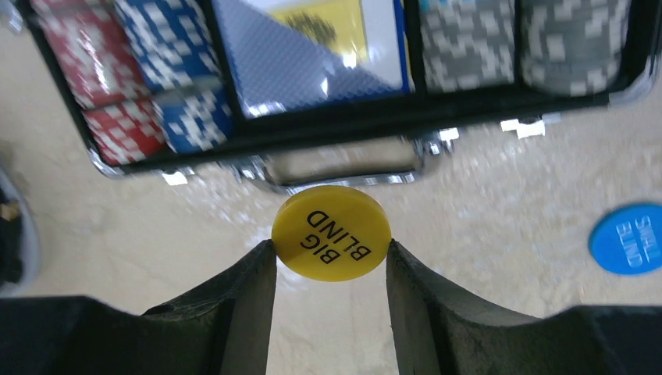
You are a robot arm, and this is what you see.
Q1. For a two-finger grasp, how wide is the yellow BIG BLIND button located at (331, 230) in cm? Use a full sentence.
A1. Side to side, the width of the yellow BIG BLIND button located at (331, 230) is about 4.9 centimetres.

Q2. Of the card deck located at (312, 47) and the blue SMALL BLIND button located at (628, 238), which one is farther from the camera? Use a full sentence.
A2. Depth comparison of the blue SMALL BLIND button located at (628, 238) and the card deck located at (312, 47): the farther is the blue SMALL BLIND button.

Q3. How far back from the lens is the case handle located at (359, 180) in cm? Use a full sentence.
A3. The distance from the camera to the case handle located at (359, 180) is 21.7 centimetres.

